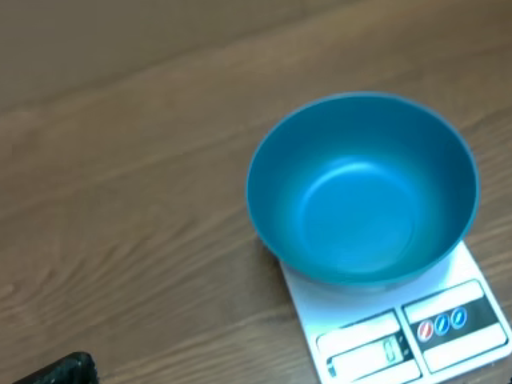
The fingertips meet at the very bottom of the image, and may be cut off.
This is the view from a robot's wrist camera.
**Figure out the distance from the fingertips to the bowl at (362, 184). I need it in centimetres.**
30.5

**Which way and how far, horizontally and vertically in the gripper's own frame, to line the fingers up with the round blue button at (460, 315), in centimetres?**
right: 11.9, then down: 14.4

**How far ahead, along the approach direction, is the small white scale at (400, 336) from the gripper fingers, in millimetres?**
197

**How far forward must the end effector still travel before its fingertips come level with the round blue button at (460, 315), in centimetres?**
20.7

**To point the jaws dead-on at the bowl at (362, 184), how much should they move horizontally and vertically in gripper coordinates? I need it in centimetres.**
right: 4.5, then down: 6.7

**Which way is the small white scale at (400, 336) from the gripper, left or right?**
right

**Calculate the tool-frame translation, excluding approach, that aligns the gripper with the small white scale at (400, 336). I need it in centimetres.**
right: 7.0, then down: 15.7

